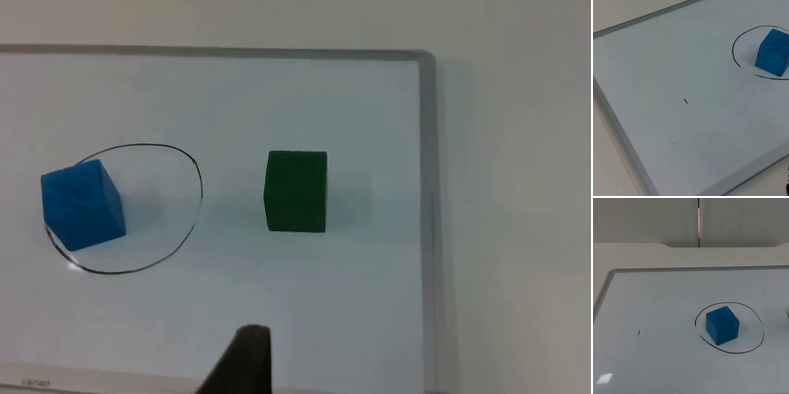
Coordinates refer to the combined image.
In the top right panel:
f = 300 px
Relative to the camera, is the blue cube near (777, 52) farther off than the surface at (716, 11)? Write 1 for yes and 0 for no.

0

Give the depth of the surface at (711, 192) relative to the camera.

39.1 cm

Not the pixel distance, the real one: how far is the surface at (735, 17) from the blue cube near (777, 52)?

17.2 cm

